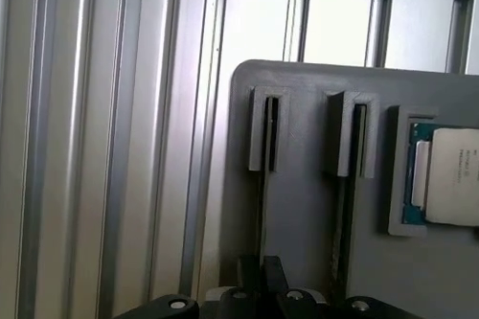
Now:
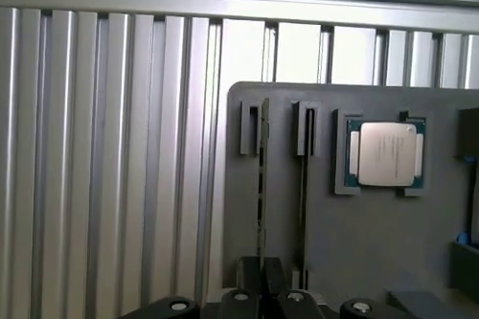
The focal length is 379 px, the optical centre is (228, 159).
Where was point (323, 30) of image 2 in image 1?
out of view
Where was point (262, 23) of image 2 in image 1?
out of view
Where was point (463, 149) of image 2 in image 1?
out of view
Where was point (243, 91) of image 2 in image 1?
[256, 73]
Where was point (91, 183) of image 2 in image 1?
[26, 199]
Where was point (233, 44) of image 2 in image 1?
[243, 3]
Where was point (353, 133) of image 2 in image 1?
[421, 144]
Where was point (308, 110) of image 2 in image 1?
[358, 106]
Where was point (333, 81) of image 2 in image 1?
[389, 65]
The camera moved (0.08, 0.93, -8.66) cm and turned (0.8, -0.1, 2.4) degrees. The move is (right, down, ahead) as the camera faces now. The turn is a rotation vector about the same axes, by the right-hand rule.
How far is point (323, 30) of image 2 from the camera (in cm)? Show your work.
In image 1: out of view, so can't triangulate
Estimated depth: about 26.9 cm
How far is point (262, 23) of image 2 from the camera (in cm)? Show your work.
In image 1: out of view, so can't triangulate
Estimated depth: about 26.6 cm
